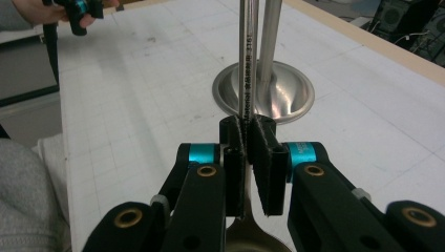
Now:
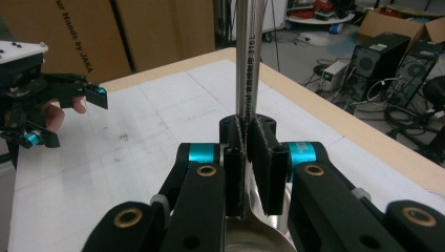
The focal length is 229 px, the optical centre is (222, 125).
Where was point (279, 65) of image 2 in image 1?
hidden
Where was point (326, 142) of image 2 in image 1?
[345, 48]
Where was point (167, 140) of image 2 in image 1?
[192, 42]
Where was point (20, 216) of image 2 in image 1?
[68, 88]
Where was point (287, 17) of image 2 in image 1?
out of view
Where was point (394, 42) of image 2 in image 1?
out of view
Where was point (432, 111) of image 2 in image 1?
out of view
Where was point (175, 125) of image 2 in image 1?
[200, 32]
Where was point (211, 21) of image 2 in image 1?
out of view
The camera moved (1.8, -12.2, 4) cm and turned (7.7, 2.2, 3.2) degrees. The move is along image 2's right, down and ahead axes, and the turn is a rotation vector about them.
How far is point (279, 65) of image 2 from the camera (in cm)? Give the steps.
Match in image 1: hidden, so can't triangulate
Estimated depth ~ 201.9 cm
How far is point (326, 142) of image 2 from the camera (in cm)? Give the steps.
Match in image 1: (345, 48)
Lens distortion: small
Corrected for the turn = (345, 48) rotated by (-7.7, -2.2, -3.2) degrees = (326, 76)
Shift in y = 76 - 142 = -66 px
Pixels from centre = 76 - 125 = -49 px
Depth = (focal length * move down - pixels from centre * move ahead) / shift = (229 * (-12.2) - (-49) * 4) / (-66) = (-2793.8 - (-196)) / (-66) = -2597.8 / (-66) = 39.4 cm
